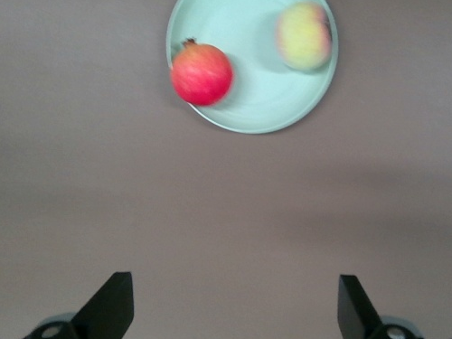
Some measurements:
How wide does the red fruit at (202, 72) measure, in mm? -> 75
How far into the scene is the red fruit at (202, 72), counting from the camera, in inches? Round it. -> 17
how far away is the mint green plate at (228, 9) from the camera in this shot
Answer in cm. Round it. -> 48
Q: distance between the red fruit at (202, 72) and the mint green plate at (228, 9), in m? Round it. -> 0.12
